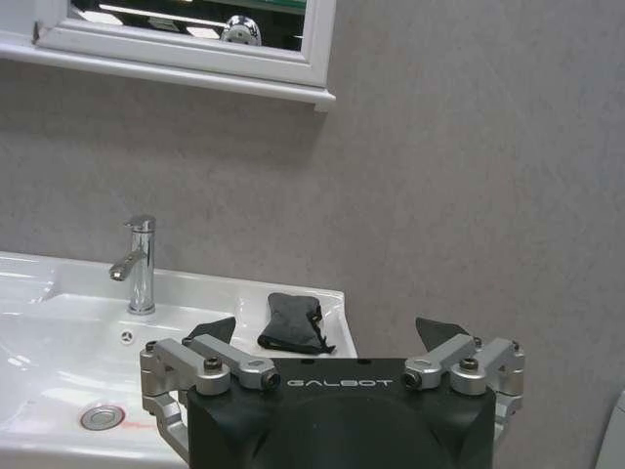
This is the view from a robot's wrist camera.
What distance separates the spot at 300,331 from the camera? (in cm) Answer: 71.1 cm.
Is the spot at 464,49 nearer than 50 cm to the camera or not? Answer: No.
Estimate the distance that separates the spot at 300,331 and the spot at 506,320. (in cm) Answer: 50.9 cm.
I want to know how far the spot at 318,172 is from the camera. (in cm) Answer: 79.6 cm.
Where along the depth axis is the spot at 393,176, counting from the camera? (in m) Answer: 0.806 m.
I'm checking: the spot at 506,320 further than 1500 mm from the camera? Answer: No.
